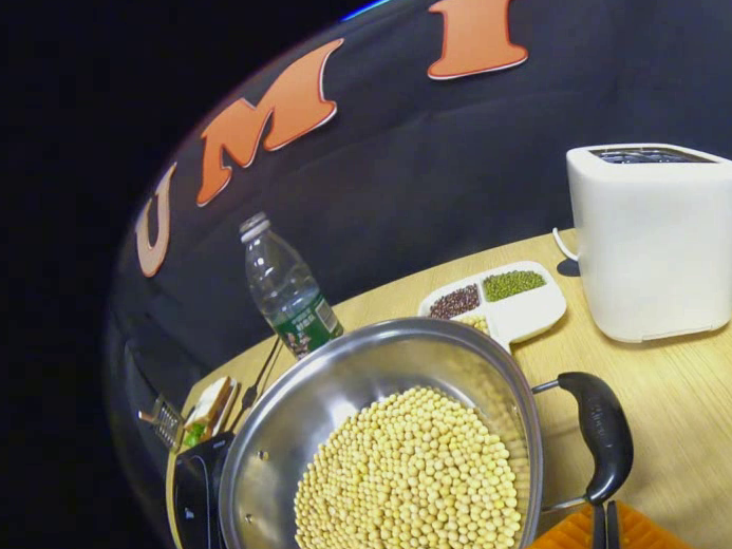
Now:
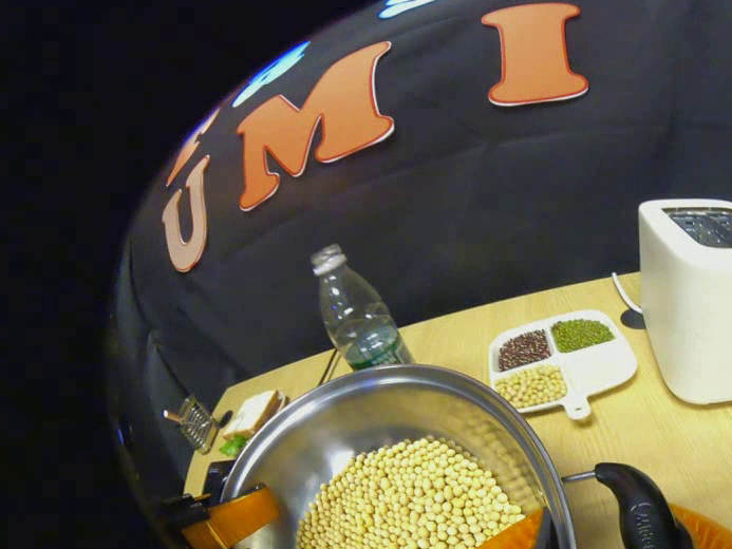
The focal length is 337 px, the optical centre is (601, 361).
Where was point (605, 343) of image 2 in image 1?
[535, 289]
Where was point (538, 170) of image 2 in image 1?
[475, 135]
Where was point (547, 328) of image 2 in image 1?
[479, 282]
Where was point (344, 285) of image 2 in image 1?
[269, 250]
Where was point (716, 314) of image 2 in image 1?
[634, 234]
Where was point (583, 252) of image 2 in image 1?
[524, 214]
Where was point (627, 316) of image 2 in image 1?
[564, 265]
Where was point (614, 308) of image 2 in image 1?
[551, 259]
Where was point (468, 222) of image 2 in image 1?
[407, 190]
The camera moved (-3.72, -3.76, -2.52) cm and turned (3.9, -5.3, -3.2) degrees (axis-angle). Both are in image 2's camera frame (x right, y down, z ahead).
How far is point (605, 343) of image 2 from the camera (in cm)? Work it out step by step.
Match in image 1: (535, 289)
Lens distortion: too large to triangulate
Depth by eye ≈ 37.2 cm
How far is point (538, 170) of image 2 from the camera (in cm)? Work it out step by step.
Match in image 1: (475, 135)
Lens distortion: too large to triangulate
Depth by eye ≈ 47.0 cm
